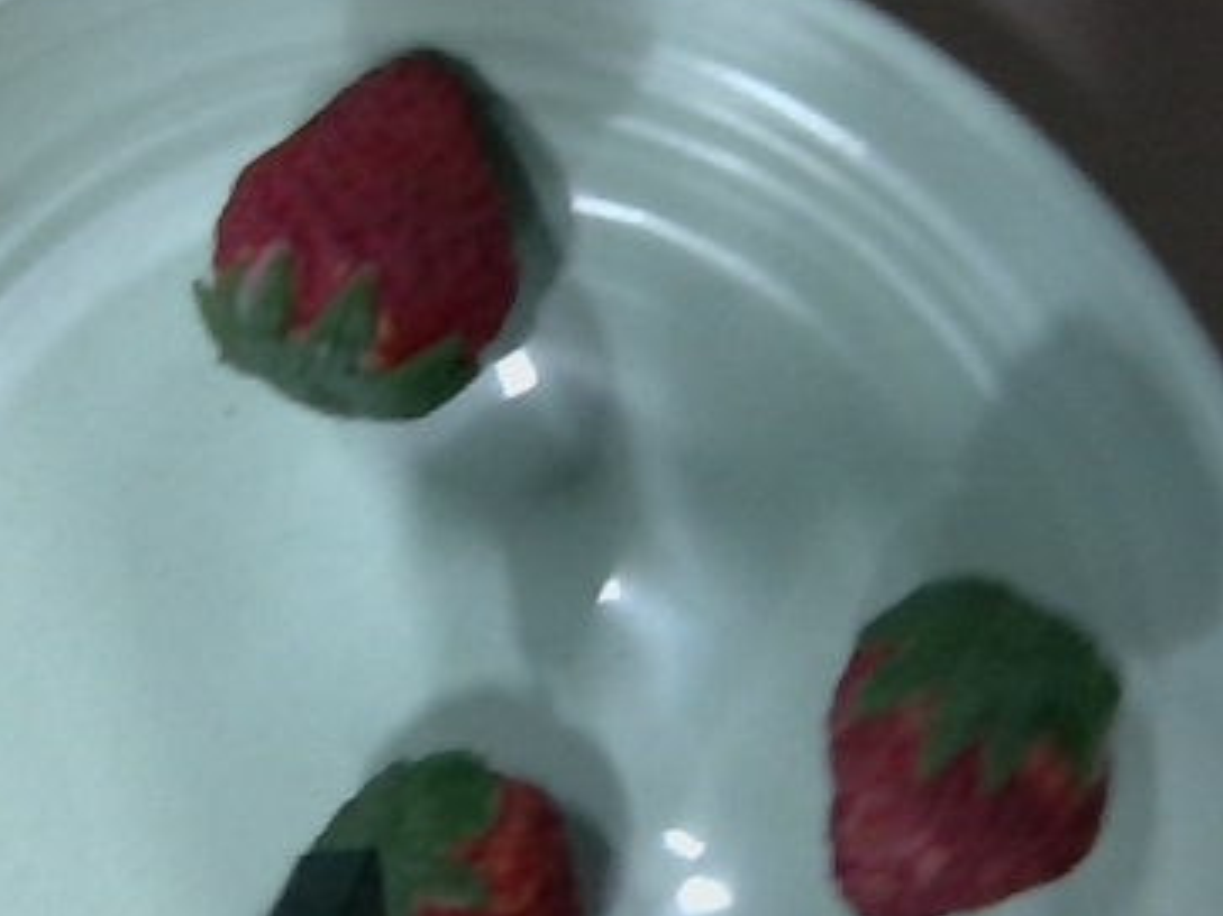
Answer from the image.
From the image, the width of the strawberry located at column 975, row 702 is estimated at 3 cm.
